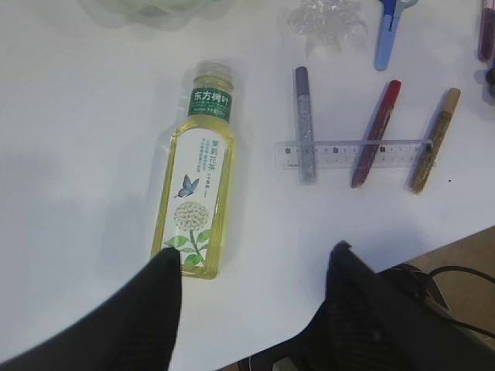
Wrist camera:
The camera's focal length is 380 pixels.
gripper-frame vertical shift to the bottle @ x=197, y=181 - down by 2.0 inches
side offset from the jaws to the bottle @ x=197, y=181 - left by 1.8 inches
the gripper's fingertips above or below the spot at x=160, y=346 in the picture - above
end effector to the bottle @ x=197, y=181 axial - 7.8 inches
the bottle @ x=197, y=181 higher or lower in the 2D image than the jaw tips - higher
